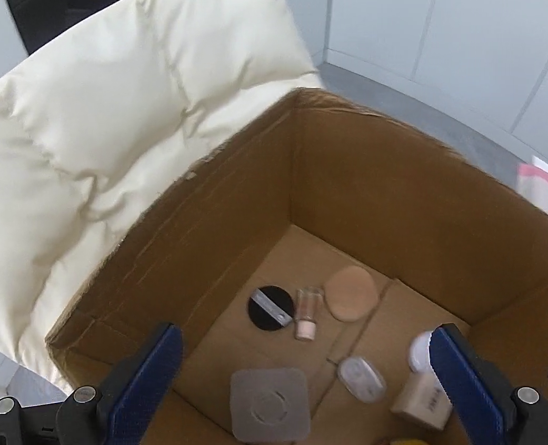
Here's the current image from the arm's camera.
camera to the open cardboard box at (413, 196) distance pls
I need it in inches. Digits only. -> 10.7
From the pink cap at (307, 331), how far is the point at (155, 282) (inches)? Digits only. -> 6.9
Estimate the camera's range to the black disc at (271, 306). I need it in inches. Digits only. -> 14.1
